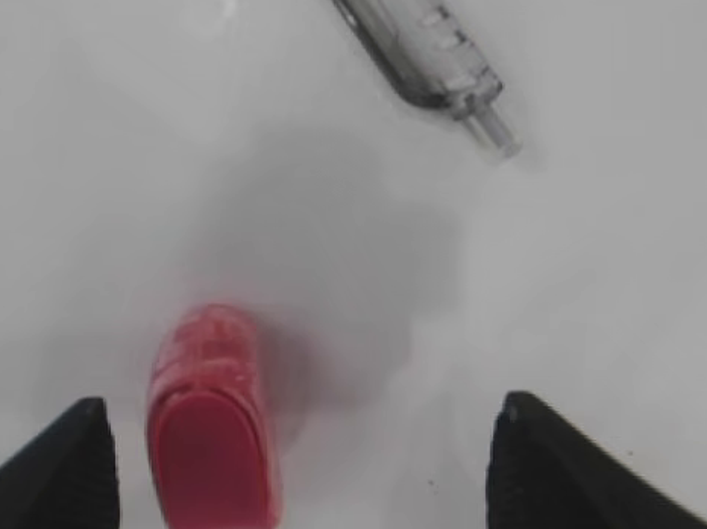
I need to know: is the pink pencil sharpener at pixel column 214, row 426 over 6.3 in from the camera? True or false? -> False
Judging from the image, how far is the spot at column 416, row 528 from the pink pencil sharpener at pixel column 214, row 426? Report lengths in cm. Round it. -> They're about 7 cm apart.
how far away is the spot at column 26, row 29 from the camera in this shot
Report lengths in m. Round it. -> I'd estimate 0.13 m.
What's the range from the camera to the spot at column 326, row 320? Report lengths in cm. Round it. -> It's roughly 15 cm from the lens.
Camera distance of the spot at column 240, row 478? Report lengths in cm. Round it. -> Maybe 12 cm.
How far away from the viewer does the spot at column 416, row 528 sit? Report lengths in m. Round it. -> The camera is 0.16 m from the spot at column 416, row 528.
